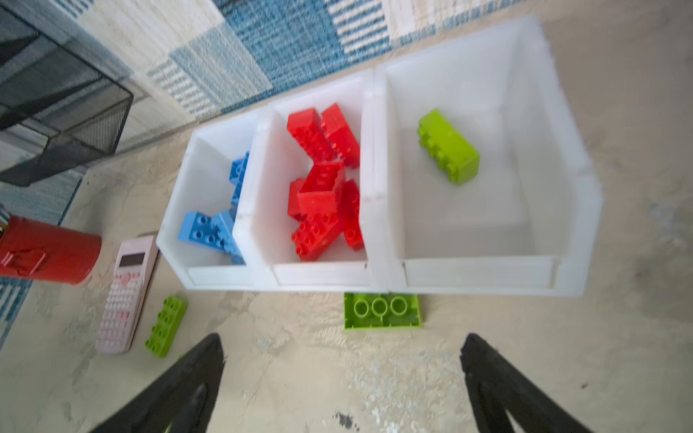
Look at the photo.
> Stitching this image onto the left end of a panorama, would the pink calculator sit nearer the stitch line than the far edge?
no
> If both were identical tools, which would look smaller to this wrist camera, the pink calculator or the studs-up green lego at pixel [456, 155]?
the pink calculator
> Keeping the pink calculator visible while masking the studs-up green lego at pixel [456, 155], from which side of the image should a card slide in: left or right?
right
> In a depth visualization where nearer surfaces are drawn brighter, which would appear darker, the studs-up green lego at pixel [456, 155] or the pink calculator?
the pink calculator
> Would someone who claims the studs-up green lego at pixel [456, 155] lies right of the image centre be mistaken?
no
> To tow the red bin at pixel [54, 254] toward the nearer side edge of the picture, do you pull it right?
no
